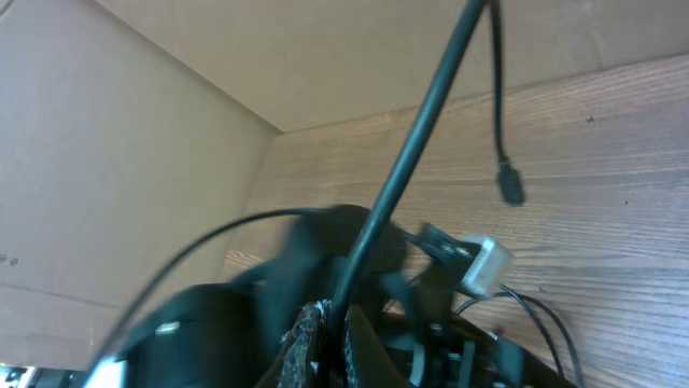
From where the picture was taken, the spot at (626, 19) is about forty centimetres away.
From where the picture was taken, the spot at (224, 323) is about nineteen centimetres away.
From where the picture was taken, the spot at (181, 305) is about twenty centimetres away.
From where the picture was taken, the spot at (585, 222) is about forty-one centimetres away.
From where the picture was taken, the spot at (138, 286) is about eighty-five centimetres away.
From where the picture was taken, the spot at (507, 224) is about forty-eight centimetres away.
The spot at (224, 323) and the spot at (138, 286) sit about eighty centimetres from each other.
